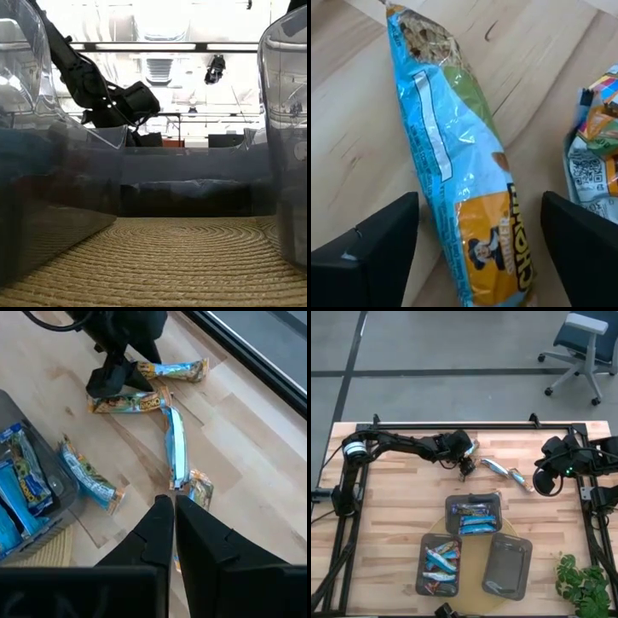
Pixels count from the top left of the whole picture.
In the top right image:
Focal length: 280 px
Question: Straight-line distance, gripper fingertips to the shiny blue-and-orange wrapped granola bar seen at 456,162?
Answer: 29 mm

